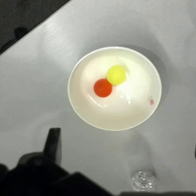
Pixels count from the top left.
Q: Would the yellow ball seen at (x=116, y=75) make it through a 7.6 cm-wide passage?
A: yes
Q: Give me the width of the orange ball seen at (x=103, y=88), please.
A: approx. 3.9 cm
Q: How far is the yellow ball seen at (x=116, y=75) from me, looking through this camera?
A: approx. 48.7 cm
